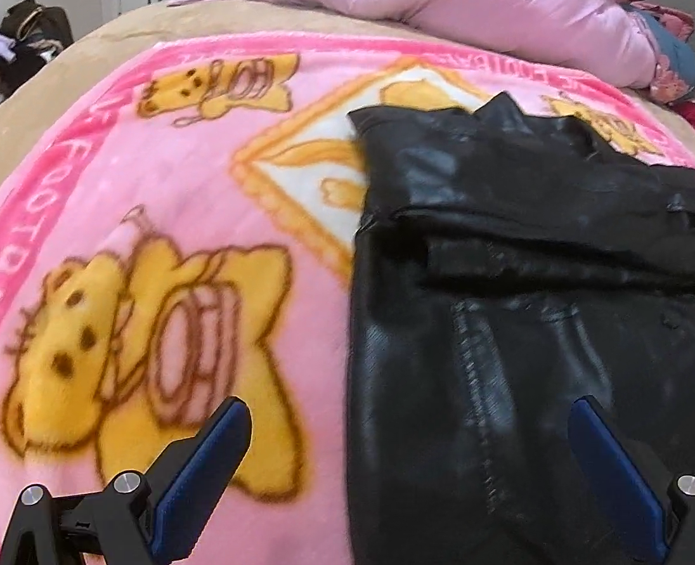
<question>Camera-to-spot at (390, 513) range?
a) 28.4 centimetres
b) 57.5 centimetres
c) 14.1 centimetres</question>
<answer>c)</answer>
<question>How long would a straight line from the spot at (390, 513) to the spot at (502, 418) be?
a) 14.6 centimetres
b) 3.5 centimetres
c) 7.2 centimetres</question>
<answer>c)</answer>
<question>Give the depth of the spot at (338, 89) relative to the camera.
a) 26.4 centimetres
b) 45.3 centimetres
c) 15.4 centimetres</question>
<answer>b)</answer>
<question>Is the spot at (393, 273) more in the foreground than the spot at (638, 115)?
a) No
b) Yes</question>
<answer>b)</answer>
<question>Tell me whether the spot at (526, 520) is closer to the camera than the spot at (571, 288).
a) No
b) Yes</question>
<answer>b)</answer>
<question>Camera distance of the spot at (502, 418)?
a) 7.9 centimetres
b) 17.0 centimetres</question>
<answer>b)</answer>
